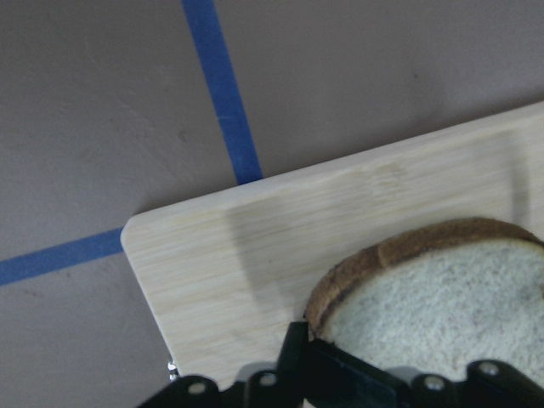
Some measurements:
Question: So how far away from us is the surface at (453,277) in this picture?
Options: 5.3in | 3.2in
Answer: 5.3in

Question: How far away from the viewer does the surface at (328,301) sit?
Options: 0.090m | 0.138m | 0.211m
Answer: 0.138m

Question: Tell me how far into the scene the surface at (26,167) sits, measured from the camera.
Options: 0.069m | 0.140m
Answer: 0.140m

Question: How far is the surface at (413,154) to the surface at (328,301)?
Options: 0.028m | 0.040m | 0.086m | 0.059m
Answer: 0.059m

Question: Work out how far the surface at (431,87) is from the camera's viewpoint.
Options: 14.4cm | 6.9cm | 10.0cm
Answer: 14.4cm

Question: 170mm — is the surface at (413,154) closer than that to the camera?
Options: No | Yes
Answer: Yes

